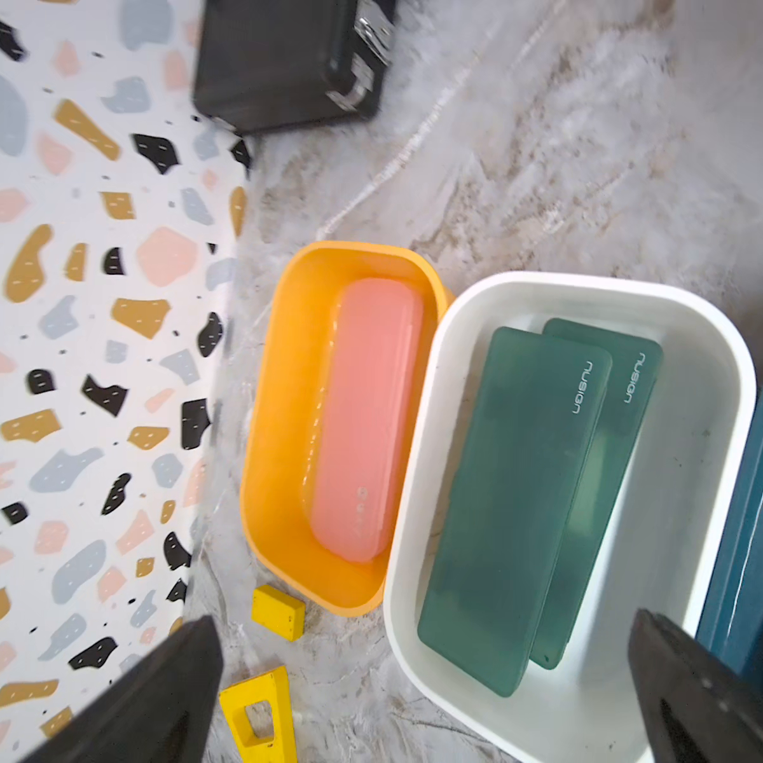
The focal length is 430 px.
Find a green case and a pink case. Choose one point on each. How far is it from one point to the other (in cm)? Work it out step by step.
Green case: pixel (535, 414), depth ≈ 24.5 cm
Pink case: pixel (357, 483), depth ≈ 35.2 cm
Offset across the image ≈ 13.1 cm
Depth offset = 35.2 - 24.5 = 10.7 cm
Distance = √(offset across the image² + depth offset²) = √(13.1² + 10.7²) = 16.9 cm
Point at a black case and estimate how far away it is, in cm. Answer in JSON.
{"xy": [294, 59], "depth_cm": 35.1}
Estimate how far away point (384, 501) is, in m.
0.336
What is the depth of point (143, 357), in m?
0.450
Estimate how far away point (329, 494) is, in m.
0.369
